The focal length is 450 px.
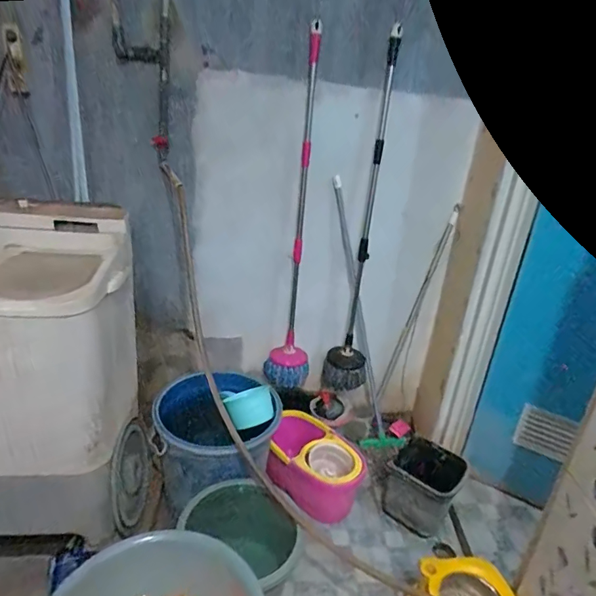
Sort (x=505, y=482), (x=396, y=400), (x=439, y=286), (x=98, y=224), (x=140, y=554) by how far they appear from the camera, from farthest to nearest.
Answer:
(x=396, y=400) > (x=439, y=286) > (x=505, y=482) > (x=98, y=224) > (x=140, y=554)

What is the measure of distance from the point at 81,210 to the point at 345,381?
48.54 inches

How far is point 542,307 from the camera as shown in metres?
1.565

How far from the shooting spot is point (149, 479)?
1473 millimetres

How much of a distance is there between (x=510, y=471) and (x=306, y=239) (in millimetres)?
1210

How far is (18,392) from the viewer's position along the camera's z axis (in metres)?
1.106

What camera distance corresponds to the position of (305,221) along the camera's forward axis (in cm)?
188.5

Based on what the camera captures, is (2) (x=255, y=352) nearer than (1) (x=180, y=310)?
No

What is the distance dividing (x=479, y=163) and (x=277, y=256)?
0.894 meters

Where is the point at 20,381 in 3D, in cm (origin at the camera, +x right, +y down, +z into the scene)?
(-67.1, 20.1, 109.8)

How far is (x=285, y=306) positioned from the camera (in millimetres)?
2087

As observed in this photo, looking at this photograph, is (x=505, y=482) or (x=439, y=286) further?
(x=439, y=286)

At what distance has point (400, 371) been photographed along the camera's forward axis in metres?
2.147

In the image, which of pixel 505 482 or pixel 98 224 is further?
pixel 505 482

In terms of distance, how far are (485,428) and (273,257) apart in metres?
1.120

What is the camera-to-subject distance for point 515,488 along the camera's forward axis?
1740mm

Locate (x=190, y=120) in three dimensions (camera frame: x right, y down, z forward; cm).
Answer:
(-38.5, -63.4, 162.3)

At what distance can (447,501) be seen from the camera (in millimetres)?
1642

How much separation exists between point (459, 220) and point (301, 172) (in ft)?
2.171

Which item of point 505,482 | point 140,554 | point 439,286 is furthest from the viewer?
point 439,286

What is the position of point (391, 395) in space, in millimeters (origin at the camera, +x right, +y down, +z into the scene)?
(448, 467, 2178)

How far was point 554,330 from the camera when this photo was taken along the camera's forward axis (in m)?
1.571

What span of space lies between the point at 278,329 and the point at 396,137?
977mm
